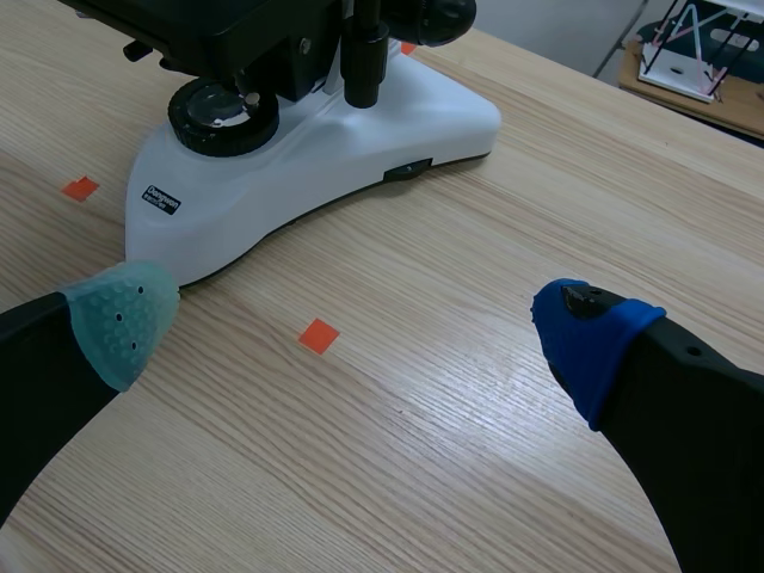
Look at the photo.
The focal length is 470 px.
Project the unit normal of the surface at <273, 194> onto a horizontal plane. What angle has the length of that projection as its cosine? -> 5°
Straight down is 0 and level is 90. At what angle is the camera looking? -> 31°
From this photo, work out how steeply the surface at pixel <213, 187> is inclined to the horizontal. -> 29°
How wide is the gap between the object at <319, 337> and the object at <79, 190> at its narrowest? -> 197 mm
